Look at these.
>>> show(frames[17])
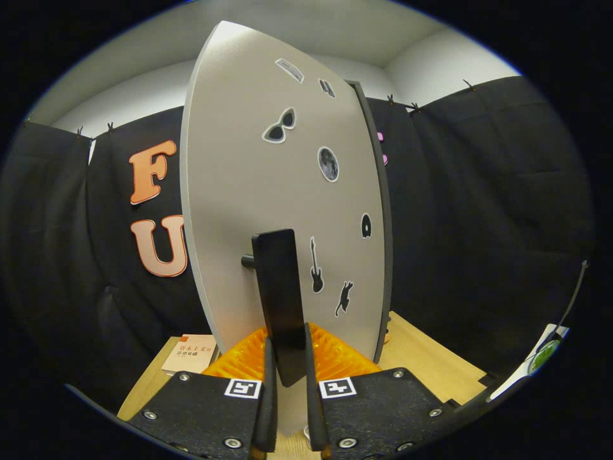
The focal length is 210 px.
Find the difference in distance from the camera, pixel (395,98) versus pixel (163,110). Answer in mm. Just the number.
207

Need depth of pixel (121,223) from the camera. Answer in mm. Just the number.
696

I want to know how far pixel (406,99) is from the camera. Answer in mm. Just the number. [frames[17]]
914

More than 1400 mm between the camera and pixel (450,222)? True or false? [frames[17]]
False.

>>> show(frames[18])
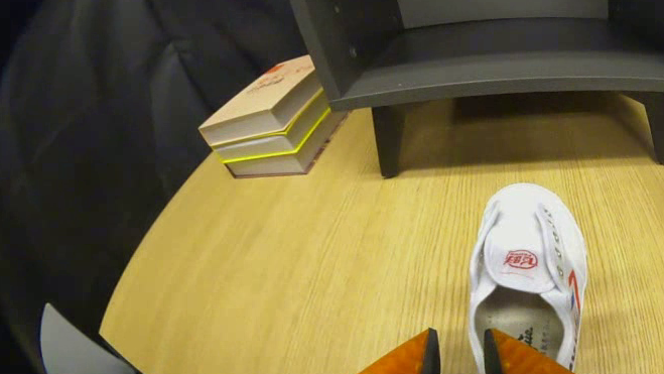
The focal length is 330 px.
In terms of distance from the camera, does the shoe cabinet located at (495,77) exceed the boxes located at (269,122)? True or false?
False.

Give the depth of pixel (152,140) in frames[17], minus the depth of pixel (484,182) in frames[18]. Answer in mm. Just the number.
386

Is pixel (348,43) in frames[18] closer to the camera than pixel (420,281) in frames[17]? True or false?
True.

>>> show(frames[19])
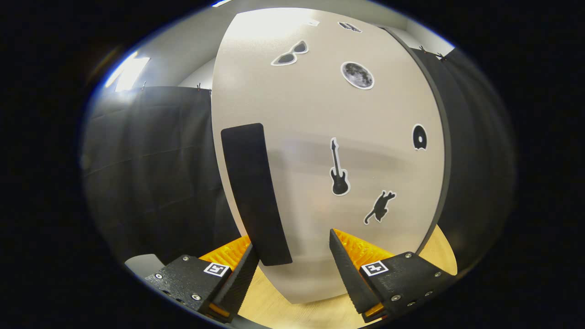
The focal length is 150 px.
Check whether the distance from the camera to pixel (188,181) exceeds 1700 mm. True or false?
False.

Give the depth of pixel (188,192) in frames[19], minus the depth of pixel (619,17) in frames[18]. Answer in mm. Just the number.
489

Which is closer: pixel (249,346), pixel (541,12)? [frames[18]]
pixel (249,346)

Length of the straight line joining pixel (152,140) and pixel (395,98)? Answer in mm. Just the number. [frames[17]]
1317

